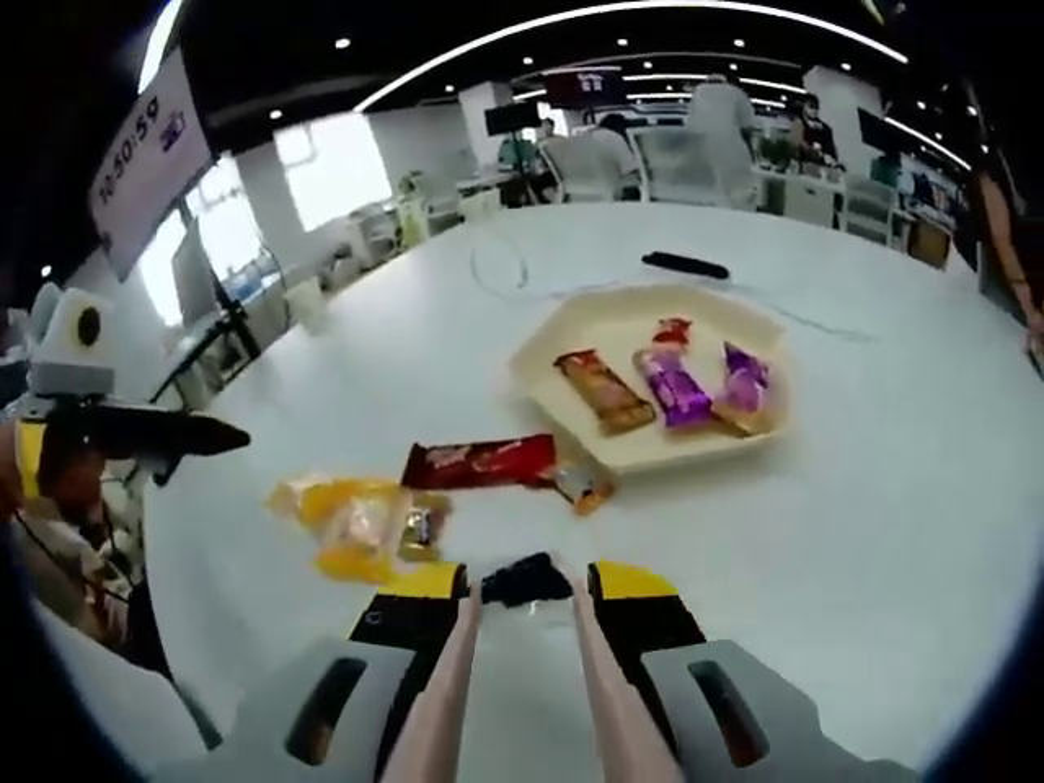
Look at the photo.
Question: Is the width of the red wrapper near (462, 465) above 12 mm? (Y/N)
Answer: Y

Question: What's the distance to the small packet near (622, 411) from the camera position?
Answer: Approximately 0.209 m

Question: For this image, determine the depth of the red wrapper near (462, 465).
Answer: Approximately 0.206 m

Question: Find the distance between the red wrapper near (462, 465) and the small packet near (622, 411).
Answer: Approximately 0.104 m

